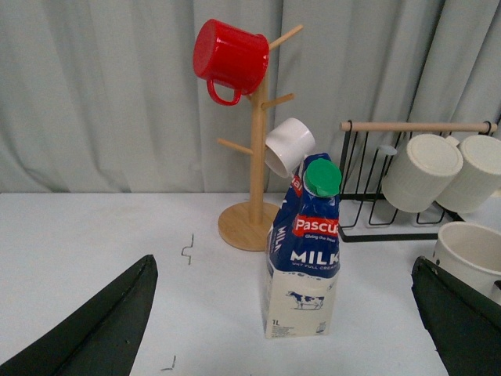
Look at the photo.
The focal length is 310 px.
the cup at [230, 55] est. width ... 0.087 m
